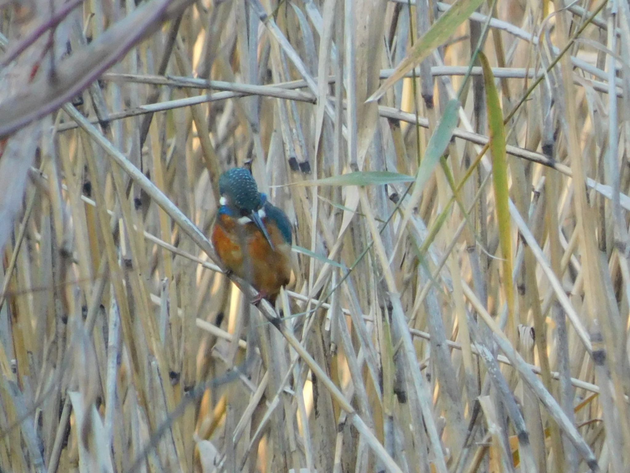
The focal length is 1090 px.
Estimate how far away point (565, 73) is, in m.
0.828
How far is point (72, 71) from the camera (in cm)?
53.4
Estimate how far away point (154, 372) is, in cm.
99.3
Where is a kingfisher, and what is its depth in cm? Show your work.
Location: (252, 234)
Edge pixels: (229, 169), (274, 301)
Span in pixels = √((274 - 229)² + (301 - 169)²) = 139 px
Physical span ≈ 13.4 cm
Depth = focal length × physical span / span in pixels = 1090 × 13.4 / 139 = 105.1 cm
